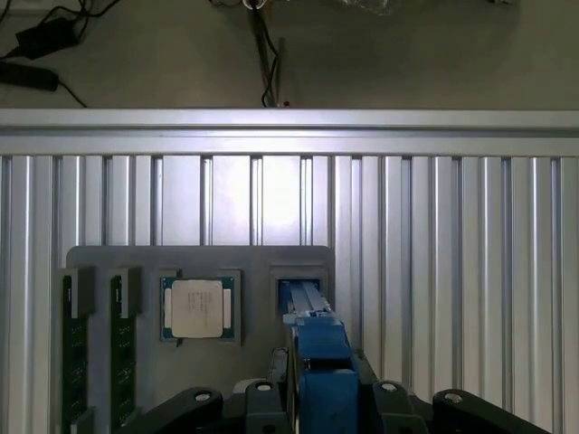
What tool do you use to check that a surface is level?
A spirit level
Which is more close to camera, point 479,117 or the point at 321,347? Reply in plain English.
The nearer one is the point at 321,347.
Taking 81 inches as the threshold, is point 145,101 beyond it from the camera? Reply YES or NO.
NO
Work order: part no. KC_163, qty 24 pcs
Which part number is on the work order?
KC_163
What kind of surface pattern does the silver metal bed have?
It has parallel grooves and raised ribs running along it.
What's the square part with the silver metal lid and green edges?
It's a computer processor (CPU).
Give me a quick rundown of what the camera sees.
A grey fixture holding computer parts sits on a silver ribbed metal bed, with a black gripper and a blue part reaching in from the bottom edge. Behind the bed is a plain floor with some black cables and adapters on it.
